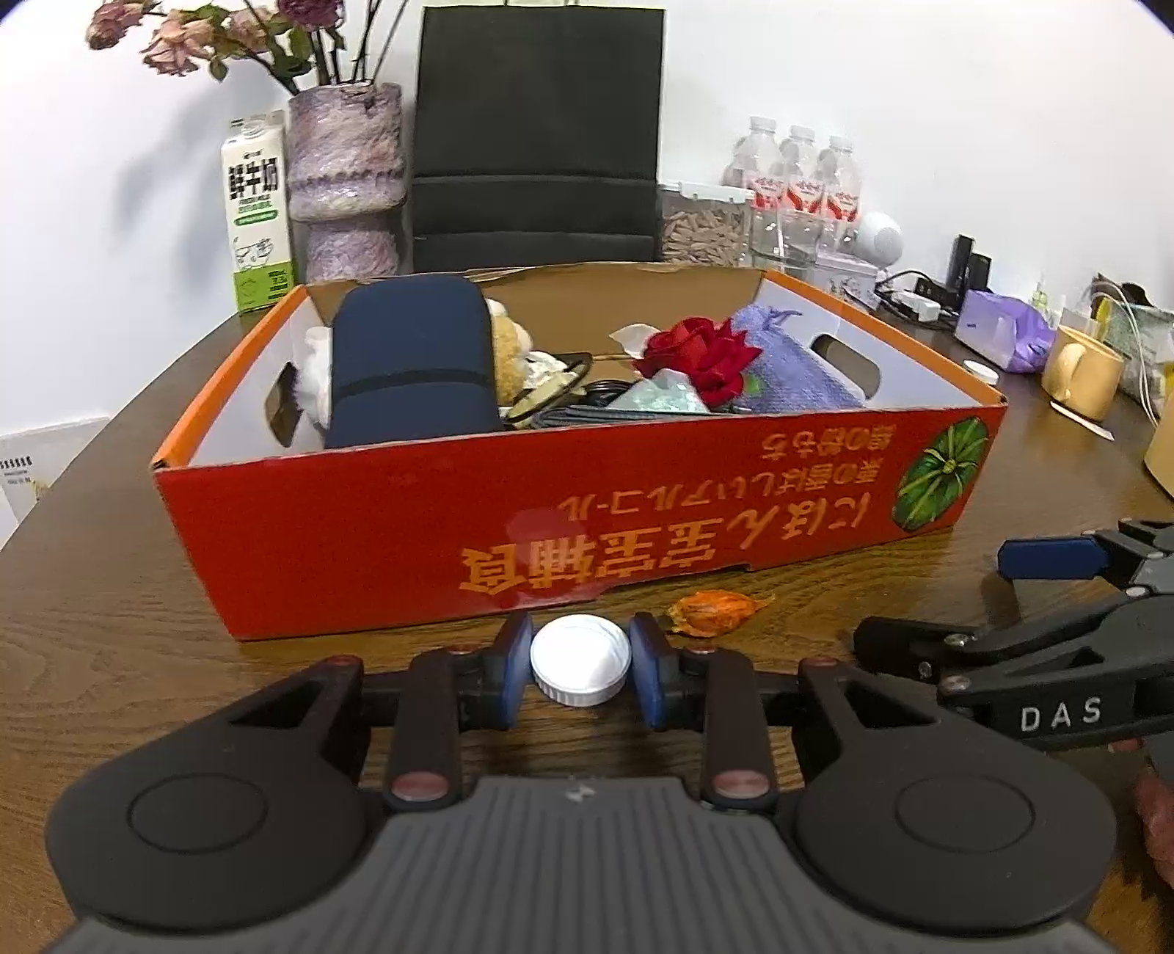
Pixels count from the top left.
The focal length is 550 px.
<question>If an object sitting exactly at the photo's centre swapped places with the milk carton @ (257,213), which way would that object move, left or right?</question>
<answer>left</answer>
<question>Tapping the purple knit pouch @ (797,368) on its left edge sends it which way, away from the centre or toward the centre of the image?</question>
<answer>away from the centre</answer>
